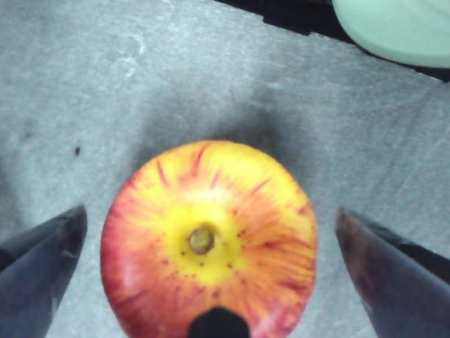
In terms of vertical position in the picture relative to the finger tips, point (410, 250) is further down.
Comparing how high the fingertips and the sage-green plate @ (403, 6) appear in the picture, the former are lower.
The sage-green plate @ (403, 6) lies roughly 97 mm from the fingertips.
